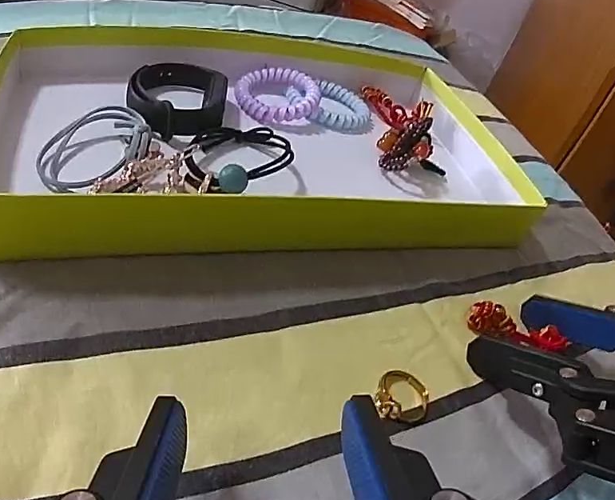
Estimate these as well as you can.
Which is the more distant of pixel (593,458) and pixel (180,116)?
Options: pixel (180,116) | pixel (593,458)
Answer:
pixel (180,116)
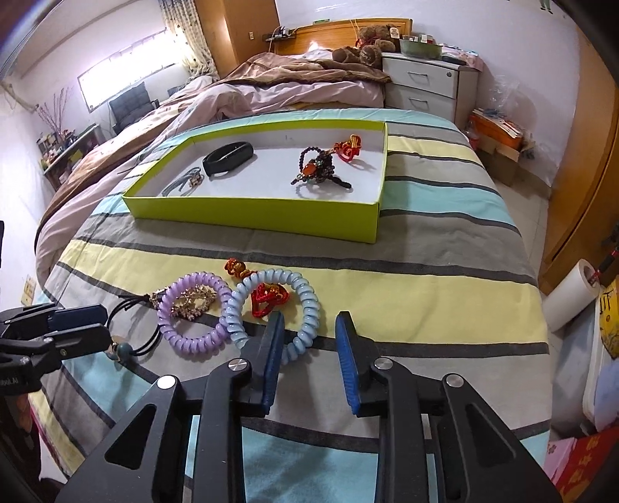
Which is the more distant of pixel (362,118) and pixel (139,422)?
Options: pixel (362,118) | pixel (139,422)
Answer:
pixel (362,118)
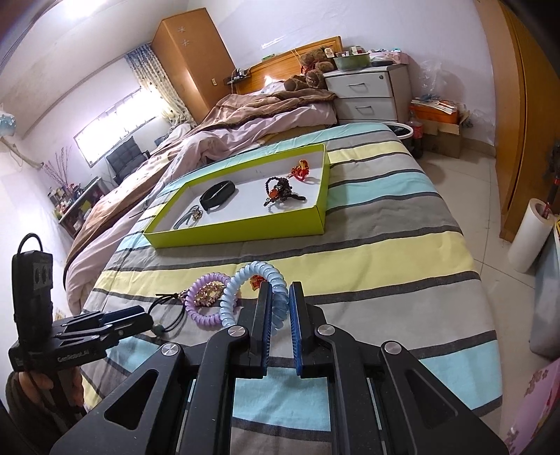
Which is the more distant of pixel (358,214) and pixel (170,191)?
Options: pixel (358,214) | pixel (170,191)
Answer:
pixel (170,191)
